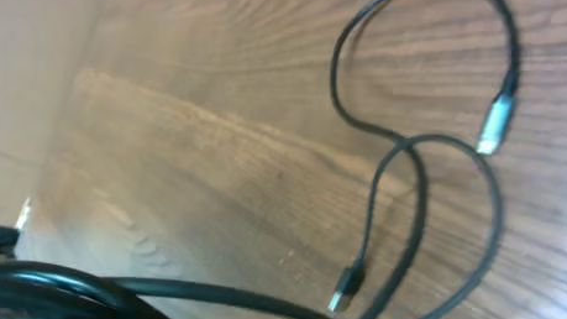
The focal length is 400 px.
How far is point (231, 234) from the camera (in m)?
0.363
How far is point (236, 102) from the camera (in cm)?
40.3
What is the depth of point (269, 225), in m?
0.331
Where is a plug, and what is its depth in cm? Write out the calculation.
Position in the image: (353, 275)
Edge pixels: (336, 310), (360, 263)
Apparent size = √((360 - 336)² + (310 - 263)²) = 53 px
True size ≈ 3.5 cm
Distance from the camera = focal length × true size / apparent size = 400 × 3.5 / 53 = 26.4 cm
